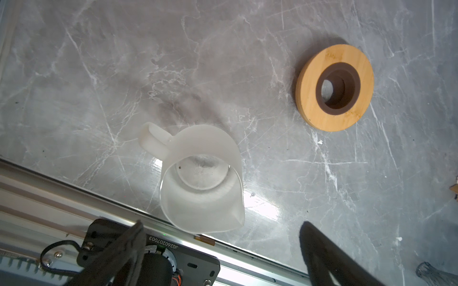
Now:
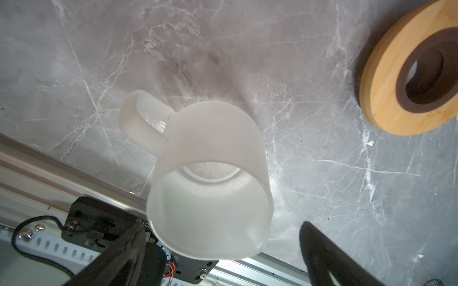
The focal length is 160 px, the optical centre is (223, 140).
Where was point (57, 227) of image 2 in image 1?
[74, 251]
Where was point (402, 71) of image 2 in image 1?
[316, 90]
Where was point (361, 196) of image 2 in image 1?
[328, 186]
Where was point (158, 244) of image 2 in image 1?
[164, 254]
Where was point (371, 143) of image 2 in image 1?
[320, 142]
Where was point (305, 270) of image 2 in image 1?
[304, 271]
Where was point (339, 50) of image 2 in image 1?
[279, 82]
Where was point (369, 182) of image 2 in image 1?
[330, 174]
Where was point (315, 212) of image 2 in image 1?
[295, 207]
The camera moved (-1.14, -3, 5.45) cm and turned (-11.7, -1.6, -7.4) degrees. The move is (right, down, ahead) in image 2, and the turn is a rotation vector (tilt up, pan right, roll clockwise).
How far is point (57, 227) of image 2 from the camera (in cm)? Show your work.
Match in image 1: (74, 251)
Lens distortion: small, but non-square pixels can throw off triangulation
Depth by eye ≈ 20.1 cm
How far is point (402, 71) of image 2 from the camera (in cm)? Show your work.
Match in image 1: (316, 90)
Lens distortion: small, but non-square pixels can throw off triangulation
Depth by eye ≈ 12.8 cm
